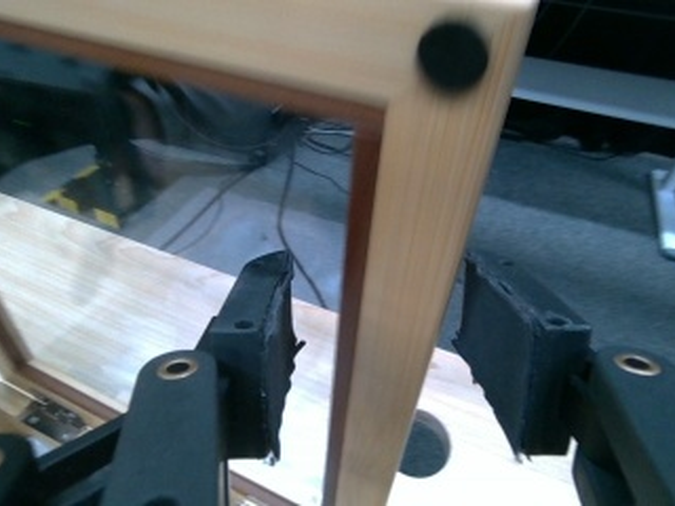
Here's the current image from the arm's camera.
depth of the spot at pixel (608, 321) relative to the spot at pixel (20, 340), how much more
(in feet)

3.3 ft

depth of the spot at pixel (532, 140) relative to the spot at pixel (70, 429), how much more
(in feet)

5.6 ft

depth of the spot at pixel (625, 60) relative to the spot at pixel (218, 346), how much more
(in feet)

5.1 ft

